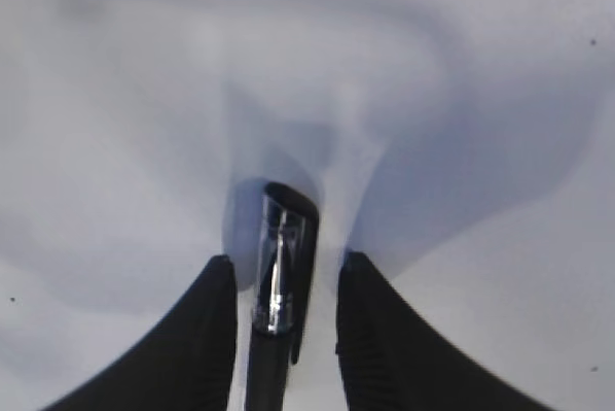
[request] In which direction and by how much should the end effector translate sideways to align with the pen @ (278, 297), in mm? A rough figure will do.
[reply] 1mm to the left
